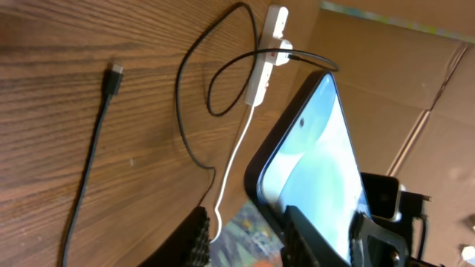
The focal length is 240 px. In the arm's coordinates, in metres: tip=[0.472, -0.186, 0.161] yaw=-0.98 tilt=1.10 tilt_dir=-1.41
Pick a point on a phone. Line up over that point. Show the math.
Phone: at (309, 180)
Going straight down, the gripper lands at: (2, 86)
Error right in the image ≈ 0.037 m
Error up in the image ≈ -0.008 m
Image right, in the arm's axes = (cos(yaw), sin(yaw)) = (cos(-0.98), sin(-0.98)) = (0.557, -0.830)
Image up, in the arm's axes = (-sin(yaw), cos(yaw)) = (0.830, 0.557)
Move = error right × image right + error up × image up = 0.037 × (0.557, -0.830) + (-0.008) × (0.830, 0.557) = (0.014, -0.035) m
New position = tip + move = (0.472, -0.186) + (0.014, -0.035) = (0.486, -0.221) m
Length of the move = √(0.014² + (-0.035)²) = 0.038 m
Lined up to begin with (within 0.02 m)? 0.038 ≥ 0.02, so no
